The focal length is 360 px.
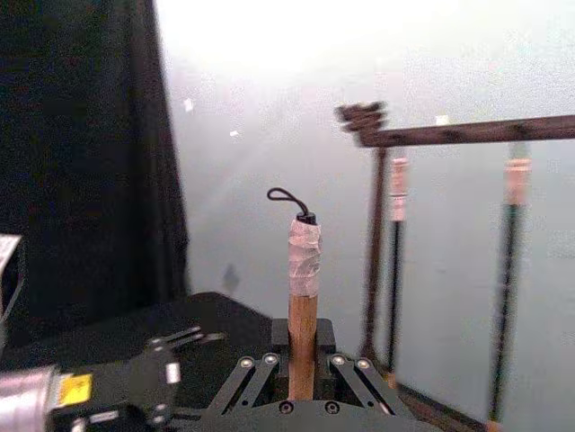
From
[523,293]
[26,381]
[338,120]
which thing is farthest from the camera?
[338,120]

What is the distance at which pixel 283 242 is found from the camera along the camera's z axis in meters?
0.65

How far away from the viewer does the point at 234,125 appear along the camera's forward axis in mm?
715

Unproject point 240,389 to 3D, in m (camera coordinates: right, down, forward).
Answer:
(-0.015, 0.057, 0.117)

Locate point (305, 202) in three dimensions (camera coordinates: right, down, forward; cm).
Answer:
(3.3, -2.4, 59.7)

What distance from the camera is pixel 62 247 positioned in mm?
792

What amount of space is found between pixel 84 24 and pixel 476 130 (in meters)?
0.89

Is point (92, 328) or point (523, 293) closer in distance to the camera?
point (523, 293)

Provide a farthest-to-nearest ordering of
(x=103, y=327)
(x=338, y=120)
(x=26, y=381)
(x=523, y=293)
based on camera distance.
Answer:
1. (x=103, y=327)
2. (x=338, y=120)
3. (x=523, y=293)
4. (x=26, y=381)

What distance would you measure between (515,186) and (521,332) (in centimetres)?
24.4

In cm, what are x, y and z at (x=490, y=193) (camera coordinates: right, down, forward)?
(22.5, -2.5, 38.5)

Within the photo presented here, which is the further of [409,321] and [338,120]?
[338,120]

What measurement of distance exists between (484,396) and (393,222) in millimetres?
290

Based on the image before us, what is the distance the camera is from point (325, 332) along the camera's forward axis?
145 millimetres

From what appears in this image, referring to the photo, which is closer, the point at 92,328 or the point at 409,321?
the point at 409,321

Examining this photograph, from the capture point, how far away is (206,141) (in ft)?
2.63

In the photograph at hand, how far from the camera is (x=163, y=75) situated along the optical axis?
2.911ft

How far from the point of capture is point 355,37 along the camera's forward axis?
483mm

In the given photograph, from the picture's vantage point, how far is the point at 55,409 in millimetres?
272

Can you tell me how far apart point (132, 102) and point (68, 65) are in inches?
5.86

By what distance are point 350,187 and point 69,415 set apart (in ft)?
1.36

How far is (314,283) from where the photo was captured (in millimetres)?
138

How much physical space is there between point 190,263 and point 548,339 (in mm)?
784
